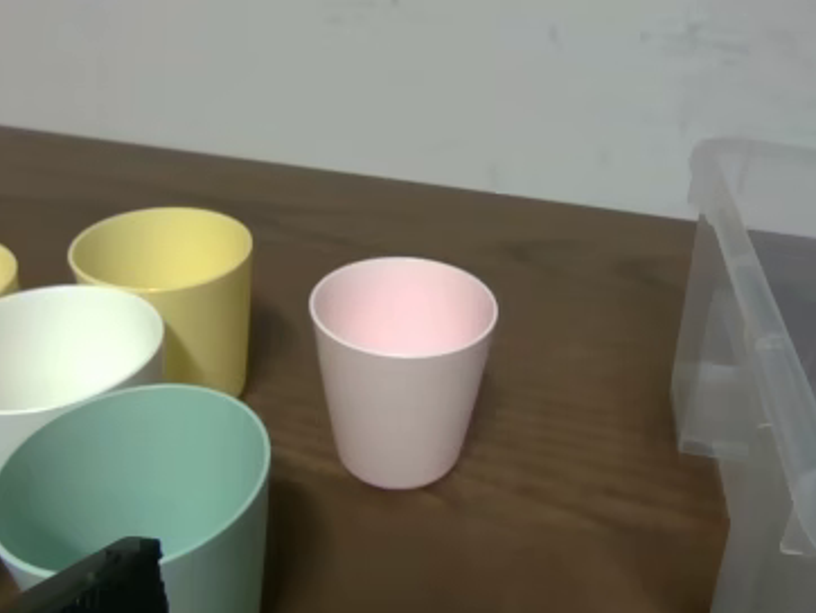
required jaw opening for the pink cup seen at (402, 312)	7cm.
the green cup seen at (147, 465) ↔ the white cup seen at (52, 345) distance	8cm.
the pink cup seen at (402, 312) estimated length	10cm.
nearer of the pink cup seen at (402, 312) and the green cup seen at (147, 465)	The green cup.
